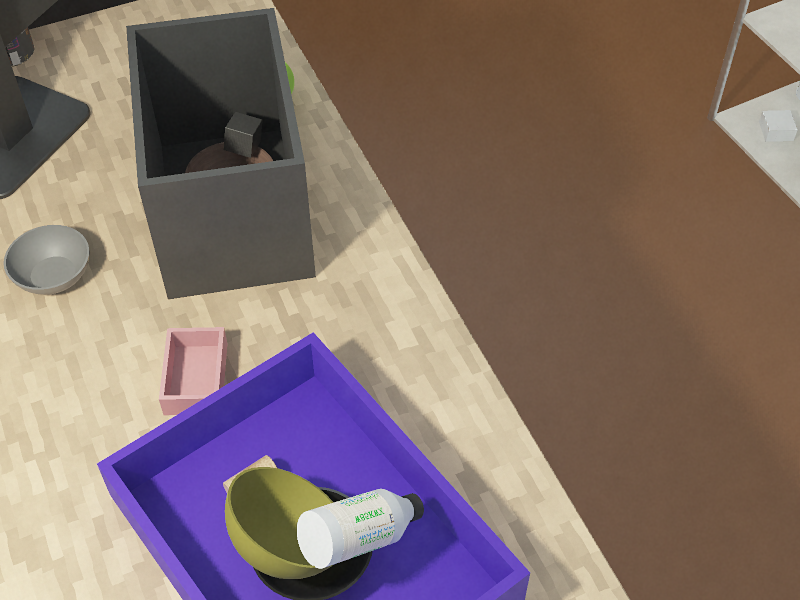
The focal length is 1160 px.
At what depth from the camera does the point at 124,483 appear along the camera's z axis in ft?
4.425

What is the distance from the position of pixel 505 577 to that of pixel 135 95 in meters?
0.750

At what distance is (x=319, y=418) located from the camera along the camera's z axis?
4.687 ft

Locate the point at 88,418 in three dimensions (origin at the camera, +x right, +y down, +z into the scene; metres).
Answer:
(-0.386, 0.147, 1.433)

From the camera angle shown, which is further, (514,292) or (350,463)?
(514,292)

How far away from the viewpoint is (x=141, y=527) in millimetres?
1260

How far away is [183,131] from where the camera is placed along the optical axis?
1703 millimetres

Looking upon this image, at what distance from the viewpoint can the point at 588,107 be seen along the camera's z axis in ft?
9.312

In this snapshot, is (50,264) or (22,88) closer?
(50,264)

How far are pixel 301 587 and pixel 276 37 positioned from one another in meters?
0.716

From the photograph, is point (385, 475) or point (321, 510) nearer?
point (321, 510)

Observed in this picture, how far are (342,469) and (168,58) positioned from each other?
2.059 feet

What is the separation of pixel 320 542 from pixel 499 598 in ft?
0.651

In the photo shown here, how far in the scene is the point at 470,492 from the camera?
136.9 centimetres

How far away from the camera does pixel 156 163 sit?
5.132 ft

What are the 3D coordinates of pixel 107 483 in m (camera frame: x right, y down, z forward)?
(-0.334, 0.210, 1.321)

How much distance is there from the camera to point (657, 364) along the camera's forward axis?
93.40 inches
